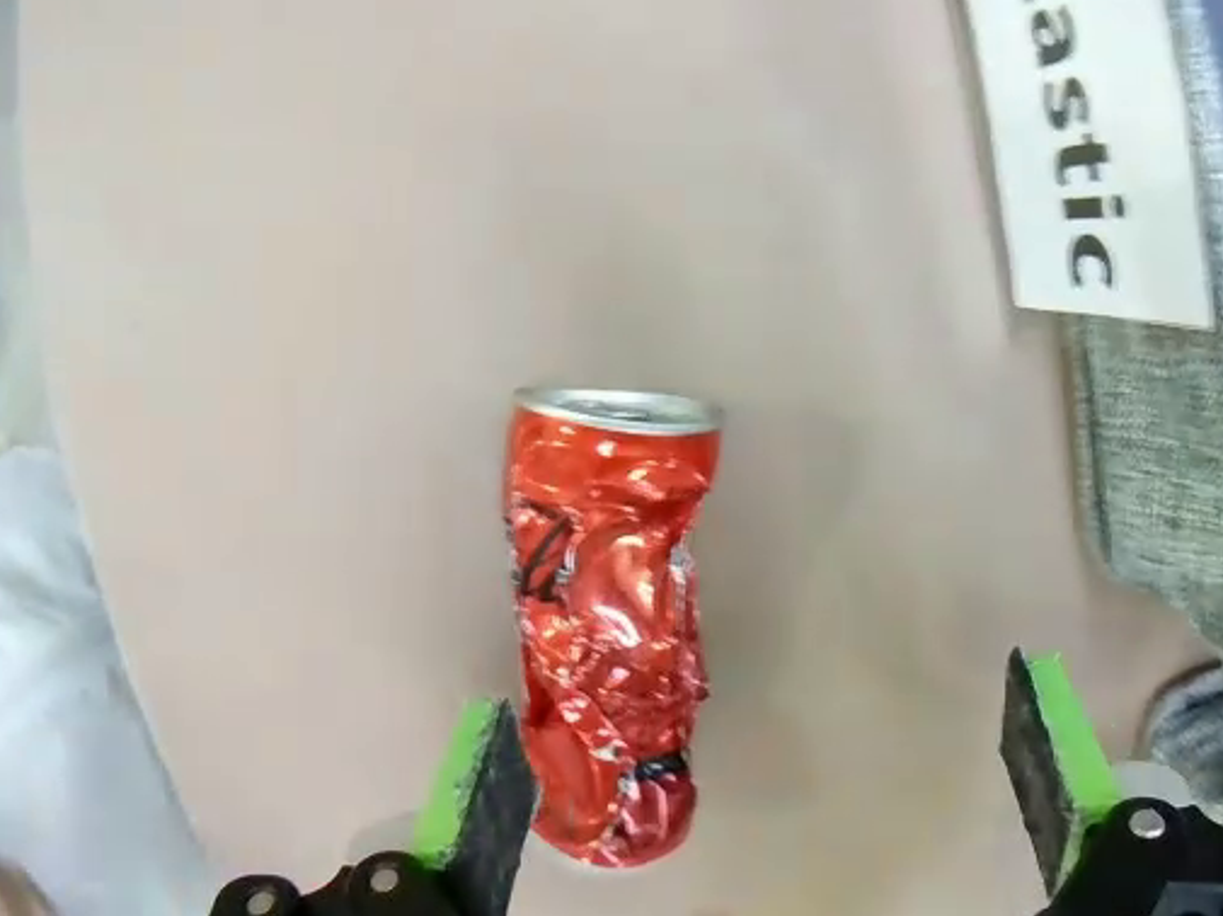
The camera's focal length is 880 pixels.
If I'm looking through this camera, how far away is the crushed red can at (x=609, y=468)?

0.188 meters from the camera.

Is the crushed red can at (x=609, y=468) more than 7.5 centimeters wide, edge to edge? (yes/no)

no

